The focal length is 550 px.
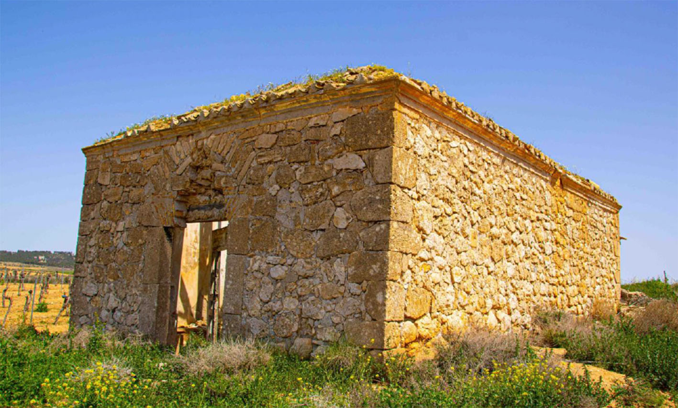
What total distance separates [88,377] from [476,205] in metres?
4.95

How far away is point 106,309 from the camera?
8.37 metres

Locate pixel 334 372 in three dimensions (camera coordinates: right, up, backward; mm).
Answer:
(-47, -1671, -5418)

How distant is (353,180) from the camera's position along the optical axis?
19.6ft

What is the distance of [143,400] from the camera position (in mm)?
4922

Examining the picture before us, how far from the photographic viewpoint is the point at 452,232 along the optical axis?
666 cm

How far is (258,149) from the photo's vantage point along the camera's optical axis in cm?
689

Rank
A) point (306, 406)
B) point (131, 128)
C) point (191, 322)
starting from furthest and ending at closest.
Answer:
point (191, 322) → point (131, 128) → point (306, 406)

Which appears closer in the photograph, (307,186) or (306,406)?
(306,406)

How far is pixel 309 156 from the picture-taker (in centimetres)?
640

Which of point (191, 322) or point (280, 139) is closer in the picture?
point (280, 139)

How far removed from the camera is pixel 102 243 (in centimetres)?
866

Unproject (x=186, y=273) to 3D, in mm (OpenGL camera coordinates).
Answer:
(-2945, -1357, -10586)

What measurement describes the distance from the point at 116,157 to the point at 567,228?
26.0 ft

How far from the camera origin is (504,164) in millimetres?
8062

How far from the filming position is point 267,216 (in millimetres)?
6656

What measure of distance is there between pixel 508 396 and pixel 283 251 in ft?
9.69

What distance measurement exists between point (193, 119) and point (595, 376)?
5903 millimetres

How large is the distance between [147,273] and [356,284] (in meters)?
3.61

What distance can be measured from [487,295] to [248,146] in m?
3.72

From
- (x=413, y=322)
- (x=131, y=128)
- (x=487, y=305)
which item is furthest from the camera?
(x=131, y=128)

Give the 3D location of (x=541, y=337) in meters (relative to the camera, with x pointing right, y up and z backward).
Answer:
(2.86, -1.88, -7.72)
